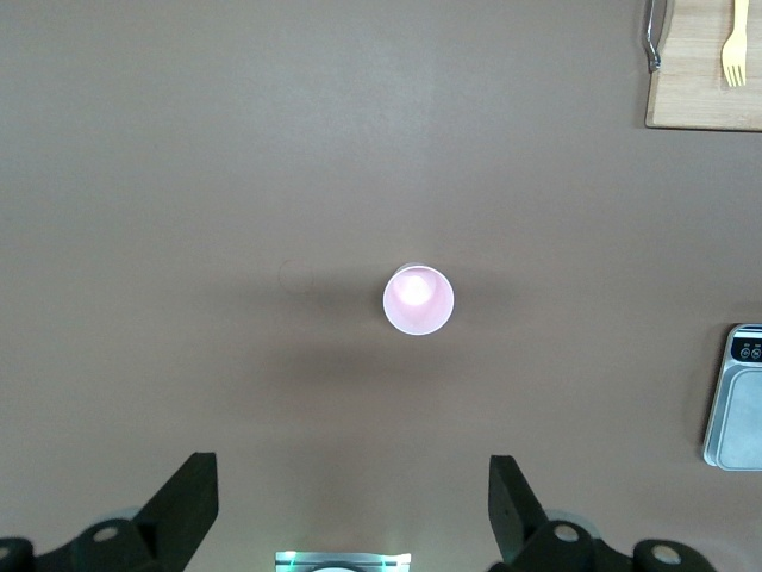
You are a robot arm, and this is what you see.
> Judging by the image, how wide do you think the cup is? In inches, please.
around 3.2 inches
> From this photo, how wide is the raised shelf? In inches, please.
not in the image
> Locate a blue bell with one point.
not in this picture
